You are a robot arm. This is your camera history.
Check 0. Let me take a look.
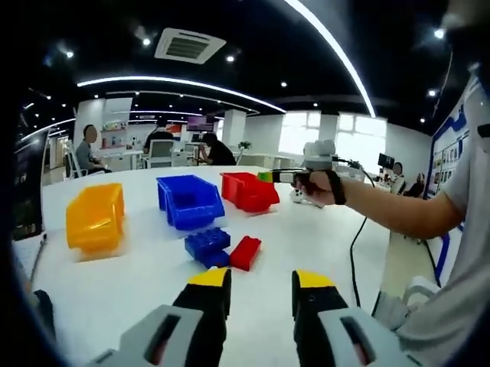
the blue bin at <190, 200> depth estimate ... 0.42 m.
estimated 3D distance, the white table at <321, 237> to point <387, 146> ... 4.47 m.
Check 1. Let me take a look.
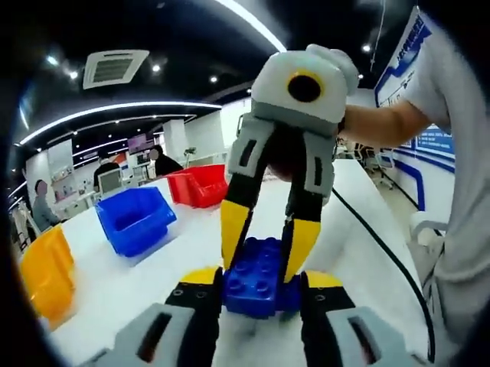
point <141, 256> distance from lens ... 0.18 m.
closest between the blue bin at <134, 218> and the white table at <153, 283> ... The white table.
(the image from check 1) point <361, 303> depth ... 0.09 m.
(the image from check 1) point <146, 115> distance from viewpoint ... 3.68 m.
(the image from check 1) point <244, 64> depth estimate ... 2.58 m.
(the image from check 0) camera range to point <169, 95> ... 3.82 m.
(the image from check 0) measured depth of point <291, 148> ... 5.01 m.
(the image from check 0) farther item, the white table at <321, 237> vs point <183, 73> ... Point <183, 73>.
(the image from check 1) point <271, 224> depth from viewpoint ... 0.24 m.
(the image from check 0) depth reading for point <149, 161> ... 2.13 m.
